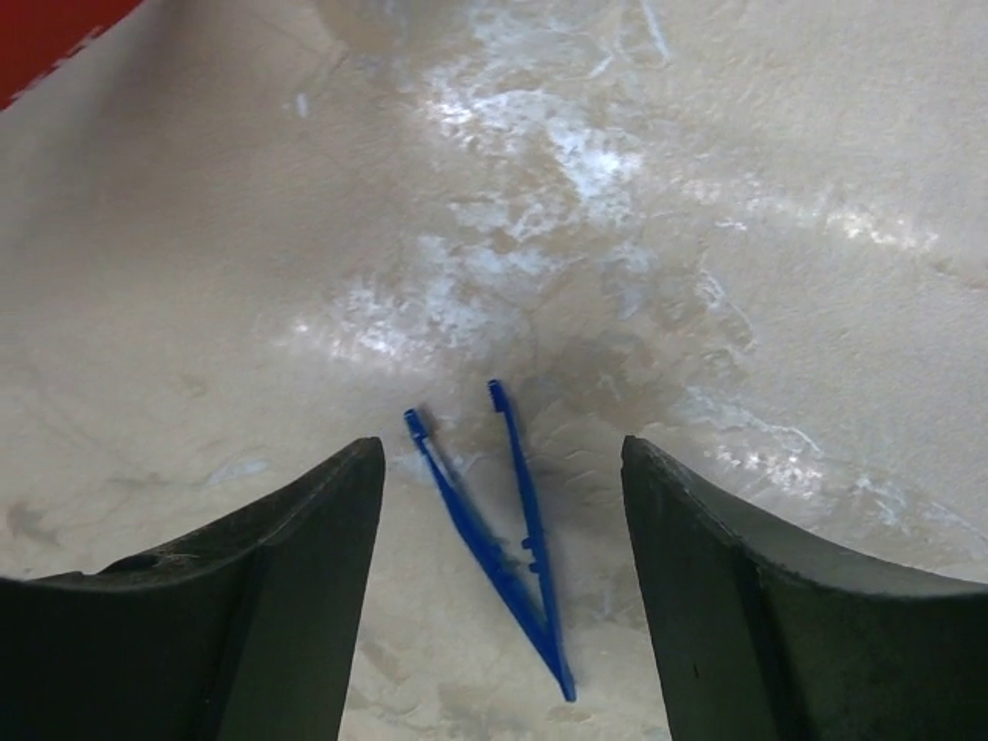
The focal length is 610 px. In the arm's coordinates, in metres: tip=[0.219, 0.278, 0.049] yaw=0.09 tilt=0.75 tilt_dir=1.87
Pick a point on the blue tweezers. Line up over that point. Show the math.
Blue tweezers: at (541, 624)
Going straight down, the gripper lands at: (525, 422)
Error right in the picture ≈ 0.004 m
Error up in the picture ≈ -0.068 m
Picture right, in the arm's axes = (cos(yaw), sin(yaw)) = (cos(0.09), sin(0.09)) = (0.996, 0.090)
Picture up, in the arm's axes = (-sin(yaw), cos(yaw)) = (-0.090, 0.996)
Move = error right * picture right + error up * picture up = 0.004 * (0.996, 0.090) + (-0.068) * (-0.090, 0.996) = (0.010, -0.067) m
New position = tip + move = (0.219, 0.278) + (0.010, -0.067) = (0.229, 0.211) m
Length of the move = sqrt(0.010^2 + (-0.067)^2) = 0.068 m
Lined up already (within 0.02 m)? 0.068 >= 0.02, so no
